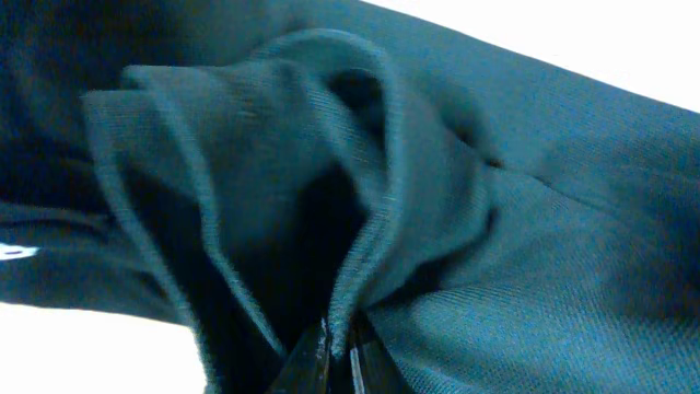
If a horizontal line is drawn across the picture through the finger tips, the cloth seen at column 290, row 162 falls above it.
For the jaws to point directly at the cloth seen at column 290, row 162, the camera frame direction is up.
